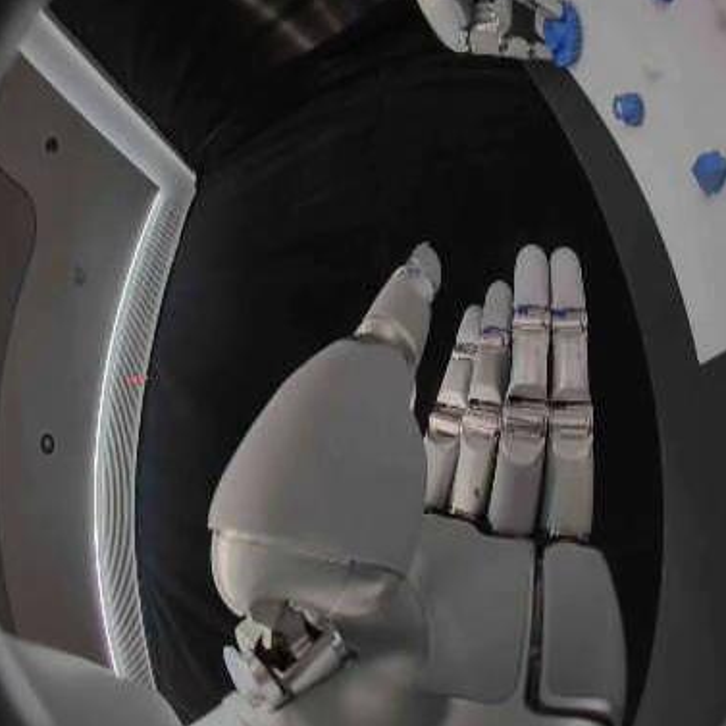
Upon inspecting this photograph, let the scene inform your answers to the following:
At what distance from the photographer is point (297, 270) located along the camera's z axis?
862 millimetres

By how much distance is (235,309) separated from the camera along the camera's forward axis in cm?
93.1

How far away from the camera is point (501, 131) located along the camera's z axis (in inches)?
27.61

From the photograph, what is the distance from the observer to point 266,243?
3.190 ft

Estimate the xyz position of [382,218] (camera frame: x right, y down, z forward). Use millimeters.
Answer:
(55, -366, 785)

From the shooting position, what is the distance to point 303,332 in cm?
78.0

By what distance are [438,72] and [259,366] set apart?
1.292m

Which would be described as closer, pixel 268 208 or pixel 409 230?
pixel 409 230

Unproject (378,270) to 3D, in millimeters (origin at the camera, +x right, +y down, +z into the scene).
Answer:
(42, -212, 737)

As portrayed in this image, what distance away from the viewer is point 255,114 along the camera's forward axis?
1262mm

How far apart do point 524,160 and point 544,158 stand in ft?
0.220

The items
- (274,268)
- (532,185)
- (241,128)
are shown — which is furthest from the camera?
(241,128)

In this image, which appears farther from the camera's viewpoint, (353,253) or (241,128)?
(241,128)

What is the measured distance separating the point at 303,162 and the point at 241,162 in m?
0.567

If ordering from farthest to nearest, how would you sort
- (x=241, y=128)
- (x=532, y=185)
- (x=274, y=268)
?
(x=241, y=128) → (x=274, y=268) → (x=532, y=185)

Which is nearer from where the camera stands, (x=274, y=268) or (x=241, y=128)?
(x=274, y=268)

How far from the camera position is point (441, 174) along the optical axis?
746 millimetres

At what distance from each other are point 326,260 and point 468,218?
0.451 m

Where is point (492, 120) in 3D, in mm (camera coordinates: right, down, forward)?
(452, -723, 731)

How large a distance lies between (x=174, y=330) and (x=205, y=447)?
559mm

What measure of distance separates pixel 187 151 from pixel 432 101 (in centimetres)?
154.2

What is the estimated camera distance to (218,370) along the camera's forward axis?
2.879 ft

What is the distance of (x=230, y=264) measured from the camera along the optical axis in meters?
1.031
